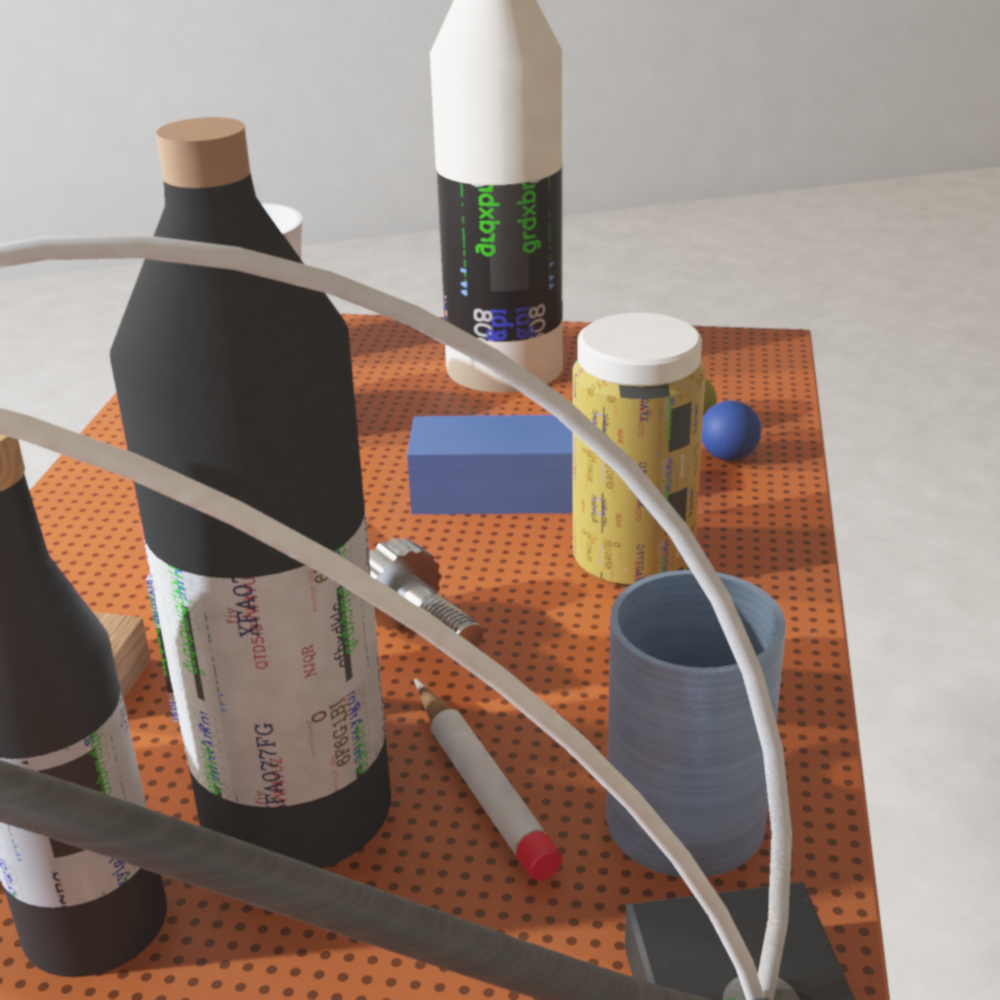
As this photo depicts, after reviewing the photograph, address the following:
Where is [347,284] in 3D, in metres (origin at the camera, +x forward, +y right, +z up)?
(0.410, -0.047, 0.066)

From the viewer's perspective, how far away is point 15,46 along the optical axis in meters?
2.936

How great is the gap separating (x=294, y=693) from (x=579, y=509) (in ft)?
0.865

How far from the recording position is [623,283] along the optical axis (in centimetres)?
304.8

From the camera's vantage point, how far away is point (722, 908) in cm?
43.9

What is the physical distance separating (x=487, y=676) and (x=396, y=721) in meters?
0.304

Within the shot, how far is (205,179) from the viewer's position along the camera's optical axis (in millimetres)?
454

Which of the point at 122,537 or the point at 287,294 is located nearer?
the point at 287,294

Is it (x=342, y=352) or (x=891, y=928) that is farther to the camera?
(x=891, y=928)

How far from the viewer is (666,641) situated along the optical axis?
592 mm

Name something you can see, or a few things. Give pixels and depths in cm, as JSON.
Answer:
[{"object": "block", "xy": [490, 465], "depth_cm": 81.7}, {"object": "mug", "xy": [689, 719], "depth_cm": 53.0}]

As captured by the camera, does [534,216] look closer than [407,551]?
No

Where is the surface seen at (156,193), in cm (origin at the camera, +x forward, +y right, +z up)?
(316.8, -81.1, 72.3)

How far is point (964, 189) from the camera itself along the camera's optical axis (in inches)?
139.79

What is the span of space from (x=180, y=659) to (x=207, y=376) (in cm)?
13.3

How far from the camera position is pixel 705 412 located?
0.901 metres

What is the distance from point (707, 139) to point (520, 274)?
105.72 inches

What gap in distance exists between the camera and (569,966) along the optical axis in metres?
0.344
